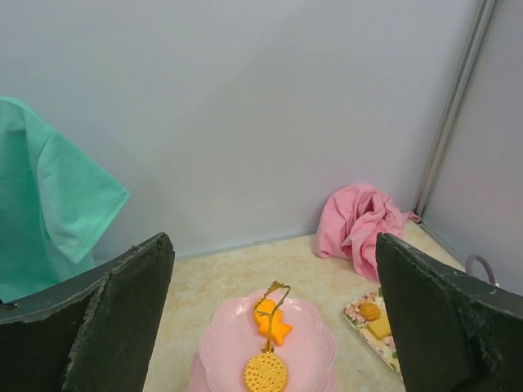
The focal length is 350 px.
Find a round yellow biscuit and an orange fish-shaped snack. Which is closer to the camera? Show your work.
Round yellow biscuit: at (266, 369), depth ~ 37.9 cm
Orange fish-shaped snack: at (281, 330), depth ~ 41.7 cm
Comparison: 37.9 < 41.7
Answer: round yellow biscuit
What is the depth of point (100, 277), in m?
0.095
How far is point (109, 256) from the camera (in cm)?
78.8
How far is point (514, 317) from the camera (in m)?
0.064
